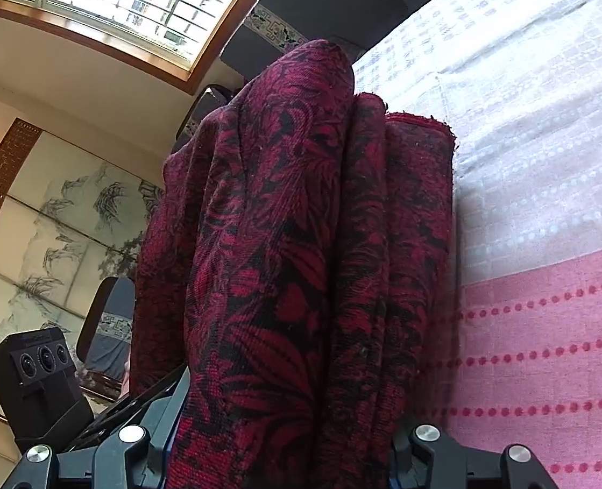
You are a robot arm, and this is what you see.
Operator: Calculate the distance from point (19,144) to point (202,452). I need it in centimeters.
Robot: 263.4
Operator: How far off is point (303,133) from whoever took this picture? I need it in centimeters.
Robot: 9.0
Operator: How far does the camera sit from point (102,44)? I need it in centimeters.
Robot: 148.3
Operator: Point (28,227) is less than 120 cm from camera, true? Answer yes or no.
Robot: no
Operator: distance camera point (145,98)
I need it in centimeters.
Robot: 184.8
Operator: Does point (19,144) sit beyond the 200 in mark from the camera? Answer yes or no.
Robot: no
